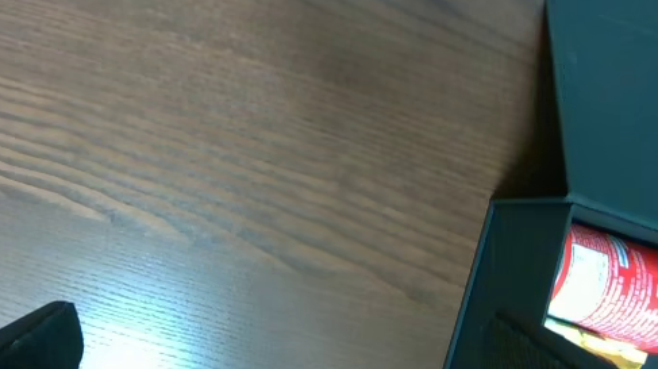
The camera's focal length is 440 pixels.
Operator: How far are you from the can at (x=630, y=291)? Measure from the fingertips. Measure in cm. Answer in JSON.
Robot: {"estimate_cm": 26.7}
